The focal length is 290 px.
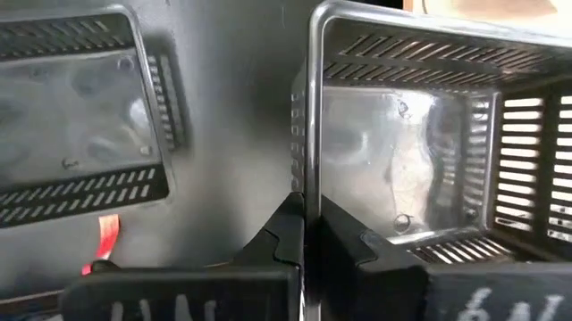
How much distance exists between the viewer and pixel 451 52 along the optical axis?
0.392 ft

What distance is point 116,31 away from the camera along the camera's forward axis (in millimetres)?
174

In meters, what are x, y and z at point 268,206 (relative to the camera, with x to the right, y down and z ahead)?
(-0.015, 0.040, 0.252)

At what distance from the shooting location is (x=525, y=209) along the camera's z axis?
18.9cm

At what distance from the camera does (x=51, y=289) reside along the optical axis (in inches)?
9.01

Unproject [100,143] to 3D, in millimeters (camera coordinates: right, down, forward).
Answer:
(-137, -13, 213)

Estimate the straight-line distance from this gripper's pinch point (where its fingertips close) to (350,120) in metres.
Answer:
0.08

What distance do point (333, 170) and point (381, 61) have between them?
0.07 metres

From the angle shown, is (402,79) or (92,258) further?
(92,258)

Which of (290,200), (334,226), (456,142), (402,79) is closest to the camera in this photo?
(334,226)

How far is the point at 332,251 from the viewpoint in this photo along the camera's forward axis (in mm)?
73

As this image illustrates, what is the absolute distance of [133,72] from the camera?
0.21 metres

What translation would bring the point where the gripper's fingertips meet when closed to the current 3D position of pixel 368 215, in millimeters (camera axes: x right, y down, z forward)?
(42, 16, 77)

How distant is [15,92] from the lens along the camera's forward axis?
0.640 ft

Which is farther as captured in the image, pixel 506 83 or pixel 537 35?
pixel 506 83

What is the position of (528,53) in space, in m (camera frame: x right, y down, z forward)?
(0.104, -0.046, 0.123)

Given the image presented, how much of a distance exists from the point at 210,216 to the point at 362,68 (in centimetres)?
17.1

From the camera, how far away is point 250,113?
0.23 metres

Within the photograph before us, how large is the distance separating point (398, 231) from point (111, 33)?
221mm

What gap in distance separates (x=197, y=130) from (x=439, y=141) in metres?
0.17

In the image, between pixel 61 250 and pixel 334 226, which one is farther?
pixel 61 250

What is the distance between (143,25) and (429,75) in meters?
0.19

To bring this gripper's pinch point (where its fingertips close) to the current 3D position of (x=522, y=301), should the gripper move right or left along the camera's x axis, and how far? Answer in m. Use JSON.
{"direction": "right", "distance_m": 0.019}

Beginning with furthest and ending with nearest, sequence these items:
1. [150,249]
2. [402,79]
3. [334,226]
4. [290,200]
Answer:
[150,249], [402,79], [290,200], [334,226]

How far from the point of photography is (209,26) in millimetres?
210

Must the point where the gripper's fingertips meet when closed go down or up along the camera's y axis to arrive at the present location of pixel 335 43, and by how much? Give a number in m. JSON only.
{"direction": "up", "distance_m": 0.061}

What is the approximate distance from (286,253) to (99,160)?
207 mm
